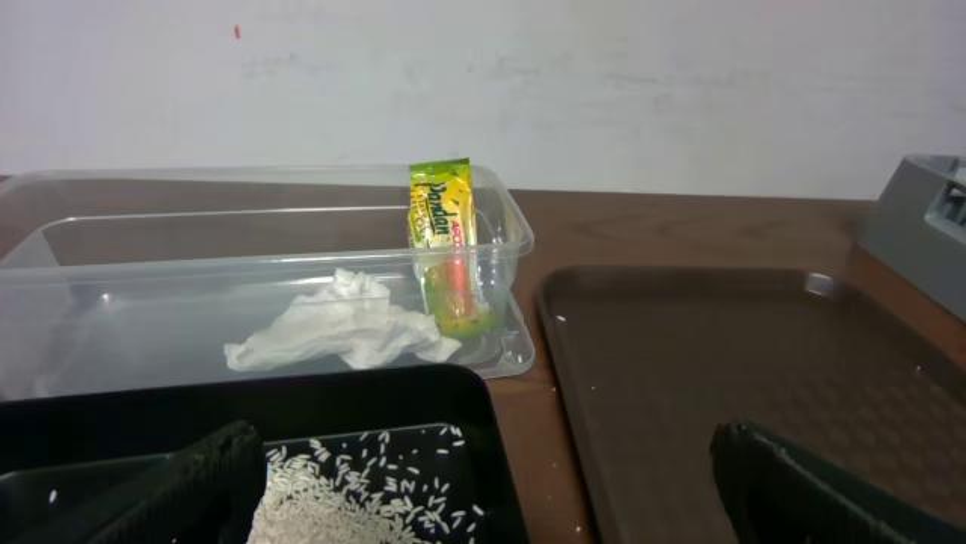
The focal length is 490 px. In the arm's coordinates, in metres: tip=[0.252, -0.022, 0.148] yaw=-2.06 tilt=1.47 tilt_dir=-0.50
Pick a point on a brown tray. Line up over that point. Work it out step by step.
Brown tray: at (692, 348)
Spot straight below the gripper: below the picture
Gap right in the picture ≈ 0.171 m
Gap up in the picture ≈ 0.222 m
Picture right, in the arm's axes = (cos(yaw), sin(yaw)) = (cos(-2.06), sin(-2.06)) = (-0.470, -0.883)
Picture up, in the arm's axes = (-sin(yaw), cos(yaw)) = (0.883, -0.470)
Move = gap right × picture right + gap up × picture up = 0.171 × (-0.470, -0.883) + 0.222 × (0.883, -0.470) = (0.116, -0.255) m
Target = tip + move = (0.252, -0.022) + (0.116, -0.255) = (0.368, -0.277) m
Distance to move = √(0.116² + (-0.255)²) = 0.280 m
Lined up already (within 0.02 m)? 0.280 ≥ 0.02, so no
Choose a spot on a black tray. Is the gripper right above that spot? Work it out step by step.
Black tray: at (82, 440)
Spot straight below the gripper: below the picture
Gap right in the picture ≈ -0.200 m
Gap up in the picture ≈ 0.107 m
Picture right, in the arm's axes = (cos(yaw), sin(yaw)) = (cos(-2.06), sin(-2.06)) = (-0.470, -0.883)
Picture up, in the arm's axes = (-sin(yaw), cos(yaw)) = (0.883, -0.470)
Move = gap right × picture right + gap up × picture up = -0.200 × (-0.470, -0.883) + 0.107 × (0.883, -0.470) = (0.188, 0.126) m
Target = tip + move = (0.252, -0.022) + (0.188, 0.126) = (0.440, 0.104) m
Distance to move = √(0.188² + 0.126²) = 0.226 m
Lined up (within 0.02 m)? 0.226 ≥ 0.02, so no
